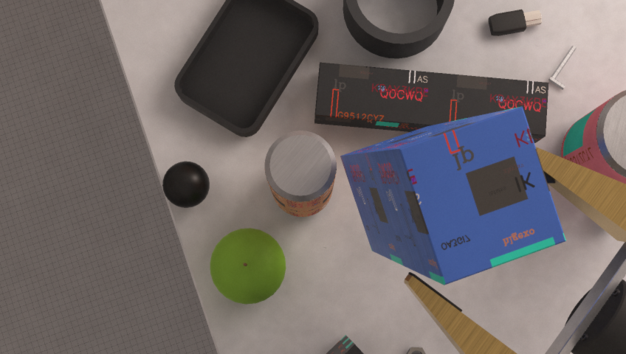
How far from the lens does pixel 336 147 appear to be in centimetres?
81.0

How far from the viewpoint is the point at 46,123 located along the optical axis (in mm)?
1697

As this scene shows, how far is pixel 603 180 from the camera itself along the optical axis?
1.855 feet

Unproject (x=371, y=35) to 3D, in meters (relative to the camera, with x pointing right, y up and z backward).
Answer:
(0.049, 0.119, -0.774)

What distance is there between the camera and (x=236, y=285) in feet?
2.428

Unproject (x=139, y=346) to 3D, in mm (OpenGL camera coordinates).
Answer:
(-311, -303, -1644)

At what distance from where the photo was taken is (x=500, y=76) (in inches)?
32.22

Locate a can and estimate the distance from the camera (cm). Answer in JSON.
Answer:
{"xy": [300, 172], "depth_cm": 67.1}

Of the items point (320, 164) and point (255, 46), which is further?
point (255, 46)

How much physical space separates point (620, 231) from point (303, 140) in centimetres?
23.1

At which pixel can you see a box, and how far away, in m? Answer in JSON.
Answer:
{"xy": [455, 196], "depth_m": 0.464}

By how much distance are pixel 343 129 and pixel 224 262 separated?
0.164 metres

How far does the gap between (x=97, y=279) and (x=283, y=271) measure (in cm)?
98.0

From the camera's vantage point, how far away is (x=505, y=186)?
46.6 centimetres

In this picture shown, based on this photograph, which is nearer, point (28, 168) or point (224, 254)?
point (224, 254)

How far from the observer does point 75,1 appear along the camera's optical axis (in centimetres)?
172.8

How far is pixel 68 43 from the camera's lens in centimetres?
171.7

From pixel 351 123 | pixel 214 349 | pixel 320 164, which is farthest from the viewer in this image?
pixel 214 349

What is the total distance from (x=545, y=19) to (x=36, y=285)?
1.143 meters
